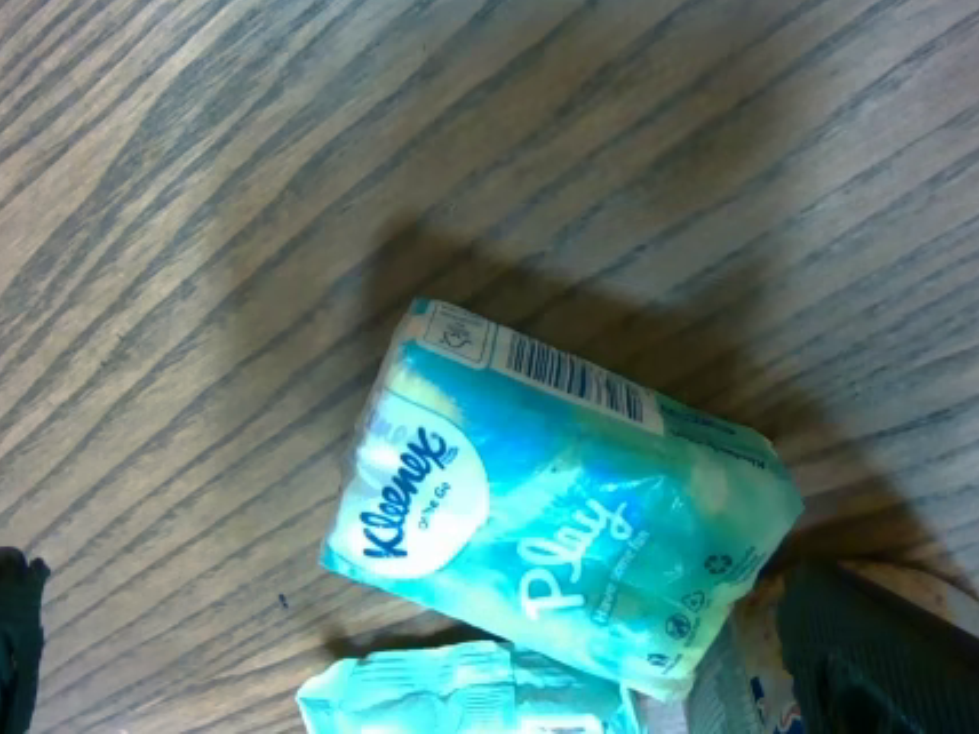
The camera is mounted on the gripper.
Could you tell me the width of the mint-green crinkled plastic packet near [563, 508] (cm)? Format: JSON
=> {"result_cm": 7}
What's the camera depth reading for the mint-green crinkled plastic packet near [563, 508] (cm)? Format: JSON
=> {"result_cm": 13}
